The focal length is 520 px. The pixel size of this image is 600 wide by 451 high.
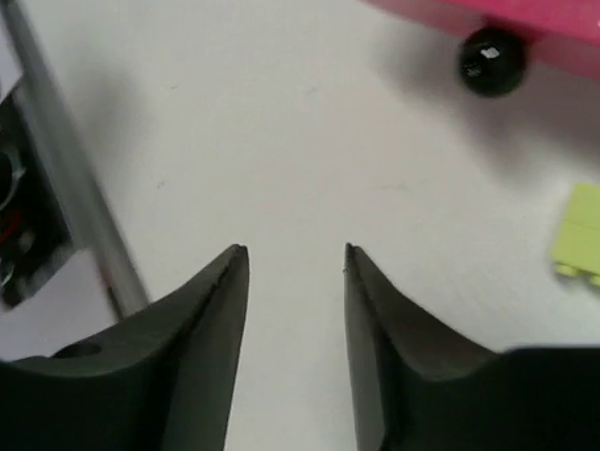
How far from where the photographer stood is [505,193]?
0.916 feet

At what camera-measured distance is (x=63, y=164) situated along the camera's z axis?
506 mm

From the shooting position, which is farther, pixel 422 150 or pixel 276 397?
pixel 276 397

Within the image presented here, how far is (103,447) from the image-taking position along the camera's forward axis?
0.058m

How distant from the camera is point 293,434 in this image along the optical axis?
0.328 meters

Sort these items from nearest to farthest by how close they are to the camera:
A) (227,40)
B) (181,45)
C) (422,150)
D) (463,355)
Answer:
(463,355), (422,150), (227,40), (181,45)

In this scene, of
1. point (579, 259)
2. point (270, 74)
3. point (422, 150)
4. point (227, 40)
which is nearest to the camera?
point (579, 259)

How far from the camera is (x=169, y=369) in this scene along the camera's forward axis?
0.071 meters

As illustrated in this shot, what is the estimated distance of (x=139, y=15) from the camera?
0.478 meters

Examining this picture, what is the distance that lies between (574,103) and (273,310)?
8.67 inches

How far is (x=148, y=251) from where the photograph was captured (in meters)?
0.422

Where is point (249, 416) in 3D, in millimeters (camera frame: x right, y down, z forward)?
(-33, 125, 347)

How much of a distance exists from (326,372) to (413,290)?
0.075 metres

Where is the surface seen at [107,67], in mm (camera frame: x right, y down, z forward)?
(-184, -151, 490)

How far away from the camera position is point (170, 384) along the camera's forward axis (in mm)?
71

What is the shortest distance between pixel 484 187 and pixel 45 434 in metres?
0.273

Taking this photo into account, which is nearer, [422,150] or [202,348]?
[202,348]

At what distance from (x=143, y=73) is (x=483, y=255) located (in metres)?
0.338

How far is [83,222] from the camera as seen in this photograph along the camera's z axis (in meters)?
0.476

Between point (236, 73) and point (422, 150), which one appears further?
point (236, 73)

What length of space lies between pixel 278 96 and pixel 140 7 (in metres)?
0.204

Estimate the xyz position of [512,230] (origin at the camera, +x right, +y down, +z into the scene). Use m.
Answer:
(0.115, 0.002, 0.275)

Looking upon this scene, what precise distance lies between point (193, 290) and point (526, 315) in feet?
0.699
